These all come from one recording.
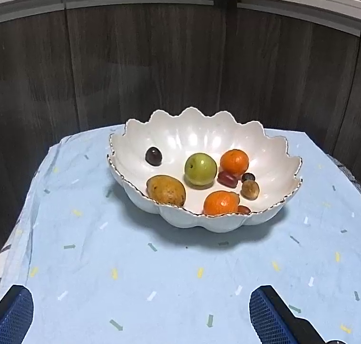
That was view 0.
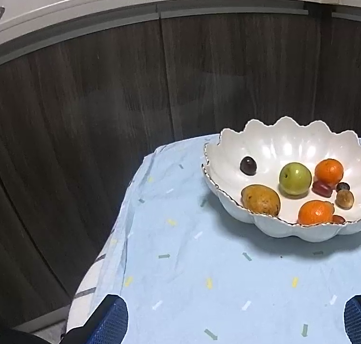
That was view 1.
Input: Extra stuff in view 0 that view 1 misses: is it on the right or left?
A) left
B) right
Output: B
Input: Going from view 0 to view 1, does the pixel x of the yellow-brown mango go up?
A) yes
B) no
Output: A
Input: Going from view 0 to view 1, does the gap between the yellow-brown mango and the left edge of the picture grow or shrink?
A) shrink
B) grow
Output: B
